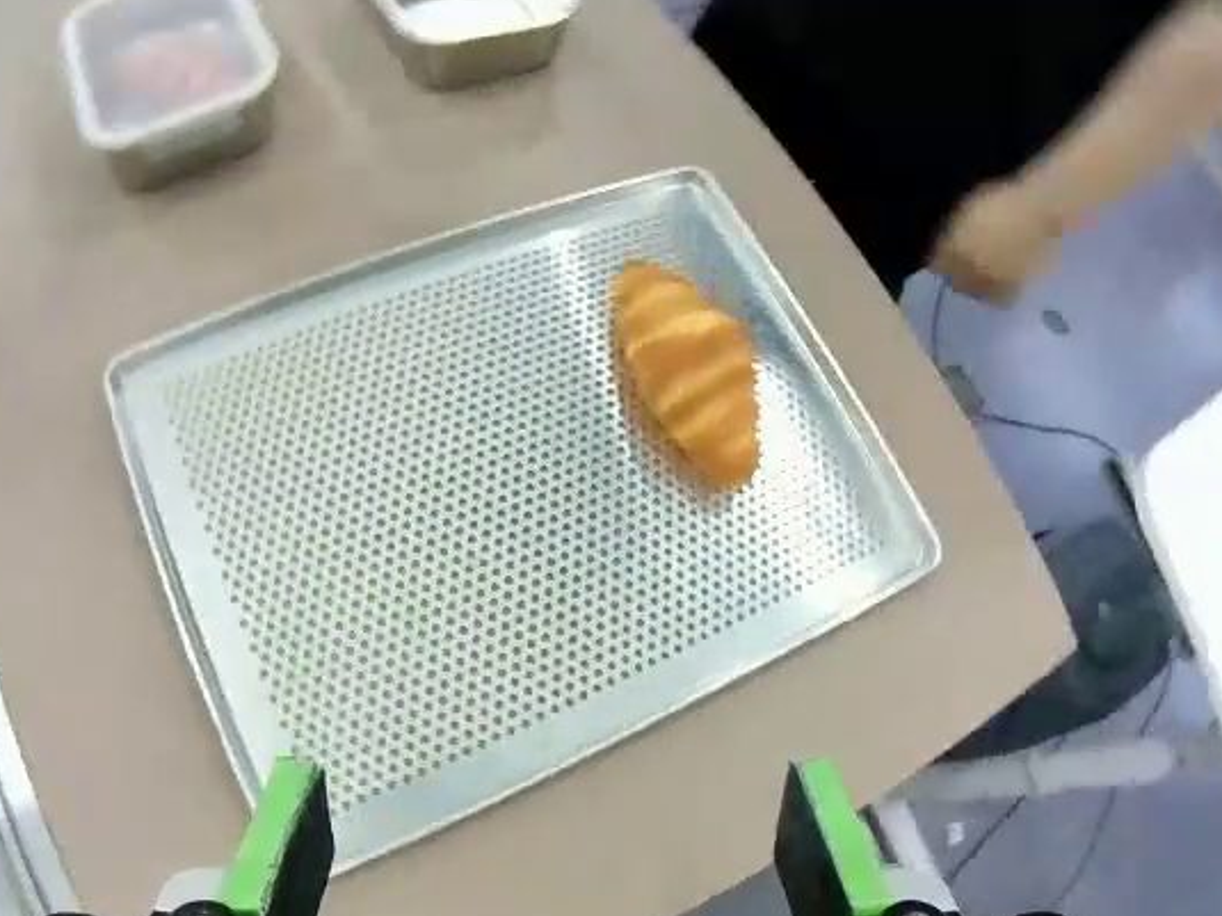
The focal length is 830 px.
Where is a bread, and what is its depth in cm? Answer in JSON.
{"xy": [688, 371], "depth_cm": 42.7}
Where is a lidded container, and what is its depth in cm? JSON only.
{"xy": [170, 69], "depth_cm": 46.3}
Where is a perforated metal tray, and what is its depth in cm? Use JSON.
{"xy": [416, 508], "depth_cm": 42.9}
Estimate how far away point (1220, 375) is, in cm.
179.2
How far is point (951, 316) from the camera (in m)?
1.660
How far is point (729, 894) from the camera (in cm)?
123.1
